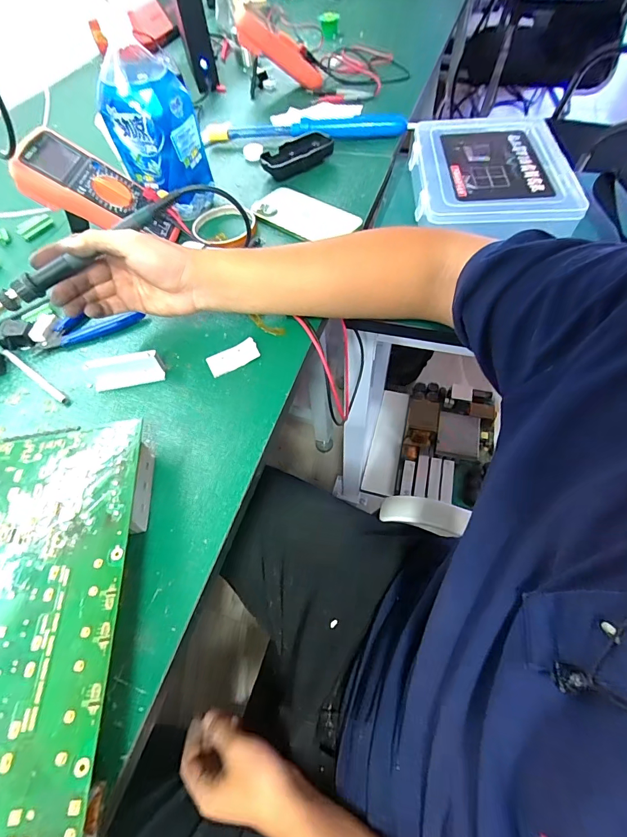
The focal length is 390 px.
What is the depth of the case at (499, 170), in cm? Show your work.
Edge pixels: (410, 177), (578, 178)
Actual span ~ 20.9 cm
Span in pixels = sqrt((578 - 410)**2 + (178 - 177)**2) = 168 px
Distance = focal length * actual span / span in pixels = 390 * 20.9 / 168 = 48.5 cm
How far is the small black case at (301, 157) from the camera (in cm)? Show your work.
Edge pixels: (263, 170), (333, 140)
Actual span ~ 11.3 cm
Span in pixels = sqrt((333 - 263)**2 + (170 - 140)**2) = 76 px
Distance = focal length * actual span / span in pixels = 390 * 11.3 / 76 = 58.0 cm
